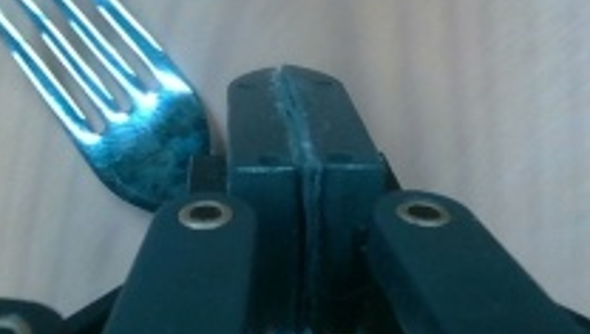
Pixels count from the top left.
Q: Which object, the spot at [563, 131] or the spot at [338, 329], has more distance to the camera?
A: the spot at [563, 131]
Q: depth of the spot at [577, 97]
Measure in metres. No need to be exact.
A: 0.11 m
Q: I'd like the distance from the camera to the spot at [341, 91]. Measure in metres. No need to be exact.
A: 0.11 m
Q: Work out how far the spot at [338, 329] is from the spot at [577, 97]. Measure in metres. No need to be exact.
A: 0.06 m
